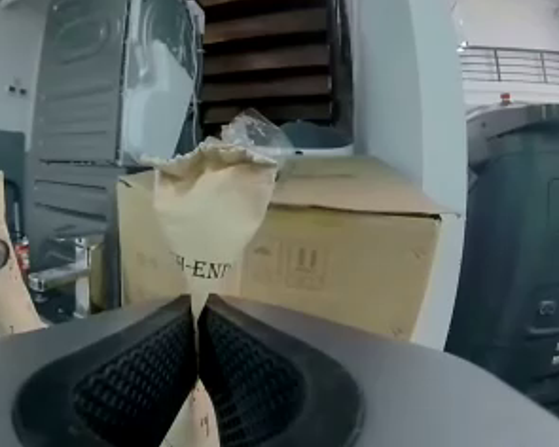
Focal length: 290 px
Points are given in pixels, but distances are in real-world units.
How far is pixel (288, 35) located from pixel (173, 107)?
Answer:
Straight line: 116 cm.
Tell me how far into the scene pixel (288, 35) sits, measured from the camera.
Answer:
It's 162 cm away.
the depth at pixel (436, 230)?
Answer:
36 cm from the camera.
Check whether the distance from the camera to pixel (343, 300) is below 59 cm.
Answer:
Yes.
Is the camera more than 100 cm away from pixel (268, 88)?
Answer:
Yes.
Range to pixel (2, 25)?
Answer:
126 cm from the camera.
